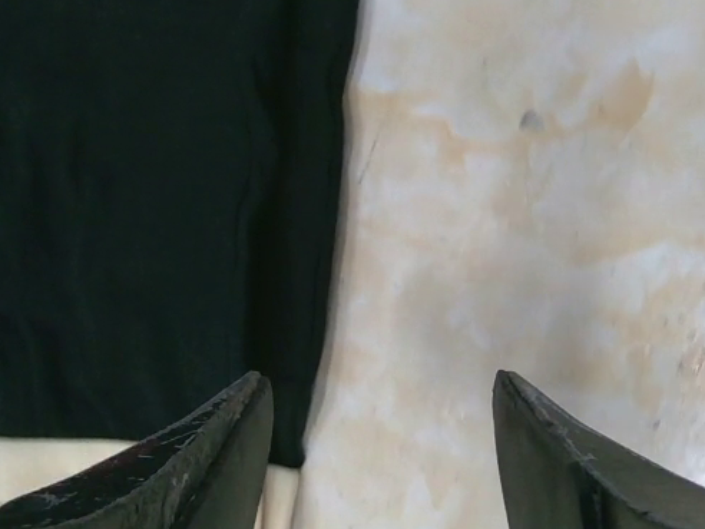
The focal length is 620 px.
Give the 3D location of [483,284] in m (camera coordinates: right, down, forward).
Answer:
(0.043, 0.007, 0.200)

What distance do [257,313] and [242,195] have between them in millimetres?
41

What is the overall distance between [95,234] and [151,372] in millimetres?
57

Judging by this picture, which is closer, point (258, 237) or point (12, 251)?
point (258, 237)

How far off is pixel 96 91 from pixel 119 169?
0.031 m

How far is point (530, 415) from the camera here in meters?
0.109

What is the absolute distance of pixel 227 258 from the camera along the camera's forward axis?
0.731ft

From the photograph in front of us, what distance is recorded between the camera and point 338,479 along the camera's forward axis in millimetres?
225

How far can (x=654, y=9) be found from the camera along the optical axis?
0.175 meters

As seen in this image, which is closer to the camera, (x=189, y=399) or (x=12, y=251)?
(x=189, y=399)

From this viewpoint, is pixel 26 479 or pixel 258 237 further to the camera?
pixel 26 479

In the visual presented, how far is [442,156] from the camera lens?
0.202m

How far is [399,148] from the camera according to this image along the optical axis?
20.8cm

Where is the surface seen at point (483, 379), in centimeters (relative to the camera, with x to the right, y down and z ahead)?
(4.4, 3.8, 20.2)

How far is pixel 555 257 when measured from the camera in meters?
0.190

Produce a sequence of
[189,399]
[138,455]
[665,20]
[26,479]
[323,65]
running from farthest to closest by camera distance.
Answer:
1. [26,479]
2. [189,399]
3. [323,65]
4. [665,20]
5. [138,455]

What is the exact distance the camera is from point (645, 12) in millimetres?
176

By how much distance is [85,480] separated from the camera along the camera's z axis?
84 mm

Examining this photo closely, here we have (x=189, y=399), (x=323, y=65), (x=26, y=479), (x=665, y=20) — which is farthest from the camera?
(x=26, y=479)

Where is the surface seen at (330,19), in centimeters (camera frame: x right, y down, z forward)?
(-0.7, -8.0, 20.7)

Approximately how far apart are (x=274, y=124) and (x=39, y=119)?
0.340 feet

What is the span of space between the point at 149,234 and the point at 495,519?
0.161m

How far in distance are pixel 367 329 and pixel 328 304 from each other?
0.054 feet
